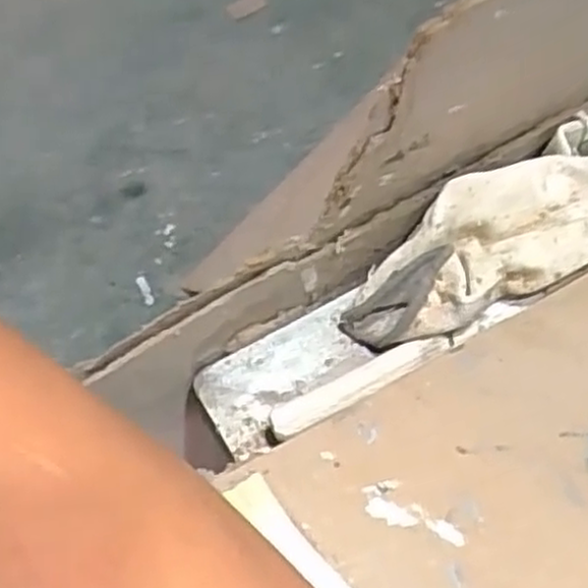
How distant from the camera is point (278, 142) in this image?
136.8cm

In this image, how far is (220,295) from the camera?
0.33m

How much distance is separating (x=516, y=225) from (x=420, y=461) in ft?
0.40

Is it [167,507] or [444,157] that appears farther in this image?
[444,157]

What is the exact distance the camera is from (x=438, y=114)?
330 millimetres

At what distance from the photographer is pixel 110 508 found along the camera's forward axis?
16.8 centimetres

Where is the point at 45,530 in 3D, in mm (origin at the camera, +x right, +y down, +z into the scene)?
(-51, 49, 164)

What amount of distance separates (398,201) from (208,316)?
0.10m

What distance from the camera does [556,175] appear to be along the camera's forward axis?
366mm

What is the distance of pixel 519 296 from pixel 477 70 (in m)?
0.10

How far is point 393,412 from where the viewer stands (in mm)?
316

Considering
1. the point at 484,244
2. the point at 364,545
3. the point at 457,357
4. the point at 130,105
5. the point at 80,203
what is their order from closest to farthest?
the point at 364,545 < the point at 457,357 < the point at 484,244 < the point at 80,203 < the point at 130,105

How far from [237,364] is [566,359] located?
0.14 meters

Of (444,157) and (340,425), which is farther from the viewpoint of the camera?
(444,157)

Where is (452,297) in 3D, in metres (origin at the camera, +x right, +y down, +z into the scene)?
(0.069, 0.002, 0.347)

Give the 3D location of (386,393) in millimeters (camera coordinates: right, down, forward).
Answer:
(37, 40, 322)

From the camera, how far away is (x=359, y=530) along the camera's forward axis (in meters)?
0.29

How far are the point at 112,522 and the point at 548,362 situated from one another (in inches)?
8.69

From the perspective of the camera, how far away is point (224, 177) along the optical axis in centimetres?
134.1

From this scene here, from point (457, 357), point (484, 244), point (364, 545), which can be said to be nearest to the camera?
point (364, 545)

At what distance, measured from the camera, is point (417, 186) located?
36.8 centimetres

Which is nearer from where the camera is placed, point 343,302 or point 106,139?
point 343,302

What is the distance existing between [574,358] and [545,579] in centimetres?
9.5
